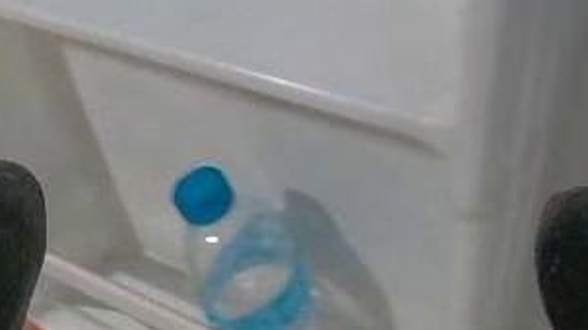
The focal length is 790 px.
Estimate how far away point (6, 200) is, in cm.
9.0
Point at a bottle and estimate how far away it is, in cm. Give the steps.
Position in the image: (243, 253)
Edges: (190, 276), (295, 241)
Apparent size = sqrt((295 - 190)**2 + (276 - 241)**2) = 111 px
Physical size ~ 6.1 cm
Depth = focal length * physical size / apparent size = 790 * 6.1 / 111 = 43.4 cm
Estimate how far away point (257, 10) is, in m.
0.266
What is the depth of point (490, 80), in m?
0.221
